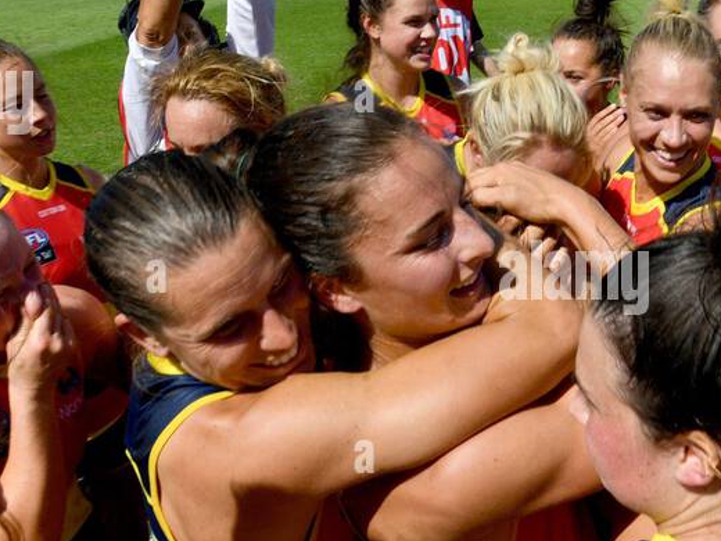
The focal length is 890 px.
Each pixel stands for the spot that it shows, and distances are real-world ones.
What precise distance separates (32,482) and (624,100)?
99.8 inches

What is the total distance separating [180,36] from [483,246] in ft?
10.9

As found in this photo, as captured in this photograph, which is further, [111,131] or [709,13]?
[111,131]

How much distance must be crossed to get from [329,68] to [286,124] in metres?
11.3

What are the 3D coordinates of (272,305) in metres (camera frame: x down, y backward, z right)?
(0.08, -2.02, -0.18)

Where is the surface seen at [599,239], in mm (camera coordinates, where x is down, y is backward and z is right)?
(-87, -2356, 648)

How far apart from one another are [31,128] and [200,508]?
285cm

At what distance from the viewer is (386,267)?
1966mm

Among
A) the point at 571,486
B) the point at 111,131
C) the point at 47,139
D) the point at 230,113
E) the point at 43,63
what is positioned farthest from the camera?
the point at 43,63

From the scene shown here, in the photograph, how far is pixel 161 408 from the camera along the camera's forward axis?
1981 mm

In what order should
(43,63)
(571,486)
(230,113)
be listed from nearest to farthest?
(571,486), (230,113), (43,63)

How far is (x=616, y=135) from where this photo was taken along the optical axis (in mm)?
4378

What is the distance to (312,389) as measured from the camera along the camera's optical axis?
5.65 ft

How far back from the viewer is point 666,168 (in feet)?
11.5

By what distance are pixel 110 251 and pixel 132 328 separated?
0.58ft

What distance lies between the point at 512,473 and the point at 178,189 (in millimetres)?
936

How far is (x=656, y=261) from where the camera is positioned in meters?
1.36

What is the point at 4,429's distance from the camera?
278 cm

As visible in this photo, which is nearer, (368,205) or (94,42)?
(368,205)

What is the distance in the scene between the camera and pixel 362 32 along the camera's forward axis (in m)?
5.19

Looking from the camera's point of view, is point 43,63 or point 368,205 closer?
point 368,205

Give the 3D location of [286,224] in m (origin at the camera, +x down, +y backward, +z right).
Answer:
(-0.10, -2.09, -0.15)

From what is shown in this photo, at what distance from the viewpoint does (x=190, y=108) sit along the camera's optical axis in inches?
142
